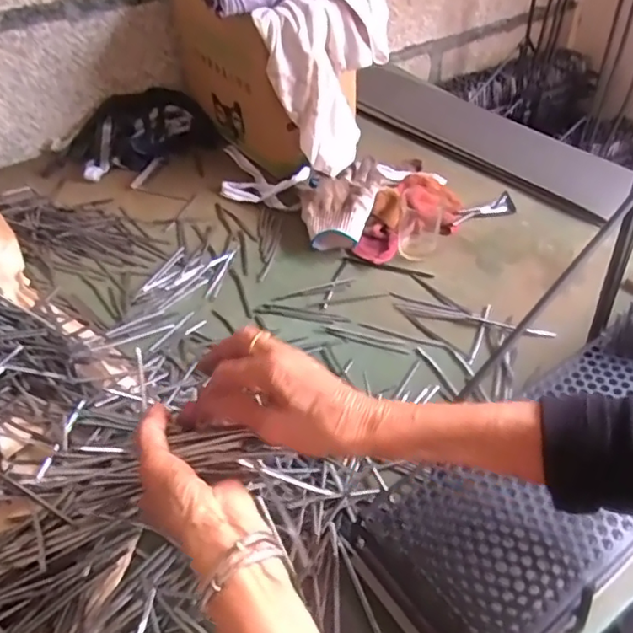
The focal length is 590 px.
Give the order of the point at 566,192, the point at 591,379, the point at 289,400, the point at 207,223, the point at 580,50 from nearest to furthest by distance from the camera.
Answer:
the point at 289,400 → the point at 591,379 → the point at 207,223 → the point at 566,192 → the point at 580,50

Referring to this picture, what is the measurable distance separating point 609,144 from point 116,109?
3.898 feet

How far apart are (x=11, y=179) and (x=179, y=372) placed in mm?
557

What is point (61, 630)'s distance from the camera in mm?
467

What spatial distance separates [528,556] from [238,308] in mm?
451

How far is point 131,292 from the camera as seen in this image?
2.517ft

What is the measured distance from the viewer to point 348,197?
82.4cm

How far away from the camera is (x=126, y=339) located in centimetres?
70.0

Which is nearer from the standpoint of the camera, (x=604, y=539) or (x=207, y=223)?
(x=604, y=539)

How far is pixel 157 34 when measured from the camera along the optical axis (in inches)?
41.18

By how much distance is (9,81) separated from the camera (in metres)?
0.961

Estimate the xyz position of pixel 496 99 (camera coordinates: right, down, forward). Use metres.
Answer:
(0.457, -0.551, 1.483)

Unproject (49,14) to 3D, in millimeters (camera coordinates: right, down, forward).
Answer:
(-421, -476, 952)

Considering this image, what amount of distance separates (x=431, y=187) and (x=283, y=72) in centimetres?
26.2

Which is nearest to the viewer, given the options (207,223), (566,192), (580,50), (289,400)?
(289,400)

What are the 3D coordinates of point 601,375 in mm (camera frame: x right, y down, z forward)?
(258, 53, 519)

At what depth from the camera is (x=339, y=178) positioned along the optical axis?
856 millimetres

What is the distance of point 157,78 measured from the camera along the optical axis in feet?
3.537

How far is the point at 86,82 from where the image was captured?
102.5 cm

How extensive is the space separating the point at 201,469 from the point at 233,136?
28.96 inches

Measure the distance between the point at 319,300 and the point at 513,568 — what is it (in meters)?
0.412

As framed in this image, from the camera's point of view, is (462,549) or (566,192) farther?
(566,192)
